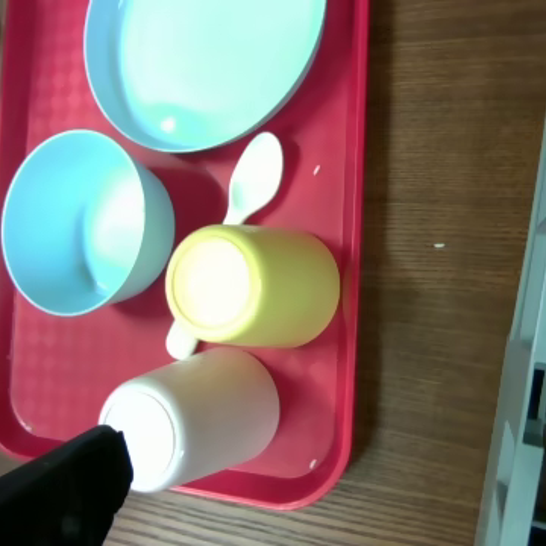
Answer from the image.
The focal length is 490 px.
The axial distance from the jaws to the white spoon is 23.3 cm.
Distance from the fingertips to the bowl at (x=87, y=214): 32.8 cm.
The side-to-side move that centers the gripper on the white spoon is 5.7 cm left.
